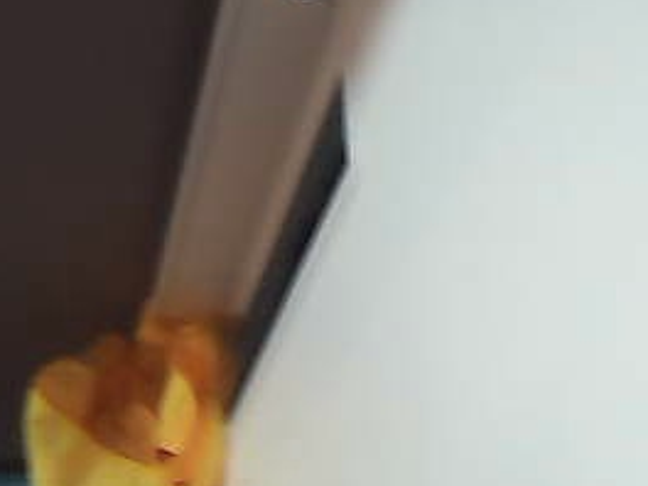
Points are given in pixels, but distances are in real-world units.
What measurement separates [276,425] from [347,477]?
16.6 centimetres

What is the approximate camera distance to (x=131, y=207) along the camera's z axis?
2.584 ft

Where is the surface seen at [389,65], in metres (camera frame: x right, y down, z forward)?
(0.027, -0.074, 0.476)

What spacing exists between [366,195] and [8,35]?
24.1cm

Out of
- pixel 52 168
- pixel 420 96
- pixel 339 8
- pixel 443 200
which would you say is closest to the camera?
pixel 443 200

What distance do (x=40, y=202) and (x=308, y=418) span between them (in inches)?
11.17

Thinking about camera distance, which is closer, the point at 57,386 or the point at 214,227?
the point at 214,227

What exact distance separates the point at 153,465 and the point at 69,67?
322 millimetres

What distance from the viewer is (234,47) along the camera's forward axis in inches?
23.31

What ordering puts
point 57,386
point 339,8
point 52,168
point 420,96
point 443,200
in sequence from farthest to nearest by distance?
point 57,386, point 52,168, point 339,8, point 420,96, point 443,200

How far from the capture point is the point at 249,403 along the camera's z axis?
0.746 metres

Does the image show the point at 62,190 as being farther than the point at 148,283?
No

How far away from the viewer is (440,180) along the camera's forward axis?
0.403 metres

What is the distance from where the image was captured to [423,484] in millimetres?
397

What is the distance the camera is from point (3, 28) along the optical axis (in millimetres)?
628

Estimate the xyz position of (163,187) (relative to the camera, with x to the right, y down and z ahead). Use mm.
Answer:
(-104, -35, 770)

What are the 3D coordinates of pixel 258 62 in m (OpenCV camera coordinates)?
(-0.032, -0.092, 0.601)

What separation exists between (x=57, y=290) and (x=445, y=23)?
0.539 metres

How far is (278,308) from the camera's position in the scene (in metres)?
0.673

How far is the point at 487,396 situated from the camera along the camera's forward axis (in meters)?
0.343

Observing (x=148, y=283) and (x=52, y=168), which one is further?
(x=148, y=283)

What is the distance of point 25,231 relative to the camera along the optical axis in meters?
0.805

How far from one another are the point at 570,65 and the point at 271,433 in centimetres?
41.1
